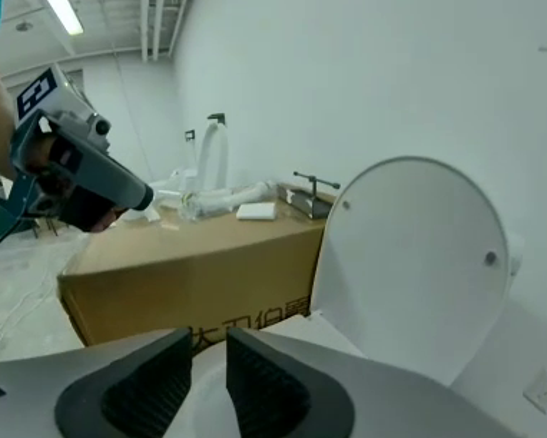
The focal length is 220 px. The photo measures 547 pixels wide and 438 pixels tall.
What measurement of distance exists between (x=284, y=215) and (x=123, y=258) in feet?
1.47

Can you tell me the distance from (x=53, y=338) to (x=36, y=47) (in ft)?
13.61

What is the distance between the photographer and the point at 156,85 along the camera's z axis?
3027 mm

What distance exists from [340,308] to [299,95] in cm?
79.6

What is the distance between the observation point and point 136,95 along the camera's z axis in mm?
2922

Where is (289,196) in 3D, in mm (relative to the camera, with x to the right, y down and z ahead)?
(56, -73, 733)

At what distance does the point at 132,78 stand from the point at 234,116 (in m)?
3.05

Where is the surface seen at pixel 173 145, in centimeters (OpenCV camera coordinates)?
(-170.0, -134.1, 340.8)

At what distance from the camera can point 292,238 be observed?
0.49 m

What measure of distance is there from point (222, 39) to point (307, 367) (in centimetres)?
189.4

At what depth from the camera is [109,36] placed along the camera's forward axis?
6.906 feet

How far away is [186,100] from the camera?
2616mm

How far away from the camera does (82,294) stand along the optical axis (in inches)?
10.99

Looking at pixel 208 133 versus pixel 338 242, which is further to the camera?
pixel 208 133

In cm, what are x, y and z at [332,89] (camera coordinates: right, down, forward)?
(22.5, -43.9, 70.6)

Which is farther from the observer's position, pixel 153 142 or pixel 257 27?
pixel 153 142

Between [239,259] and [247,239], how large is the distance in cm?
4.8

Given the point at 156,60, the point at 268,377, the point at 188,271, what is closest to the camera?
the point at 268,377

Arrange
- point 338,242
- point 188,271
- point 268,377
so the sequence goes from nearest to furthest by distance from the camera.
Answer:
point 268,377 → point 188,271 → point 338,242

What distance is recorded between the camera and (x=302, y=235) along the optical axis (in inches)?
19.73

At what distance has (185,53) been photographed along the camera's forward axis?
2.24 m

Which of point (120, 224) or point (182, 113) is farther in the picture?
point (182, 113)

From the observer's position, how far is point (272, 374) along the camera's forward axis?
0.244ft
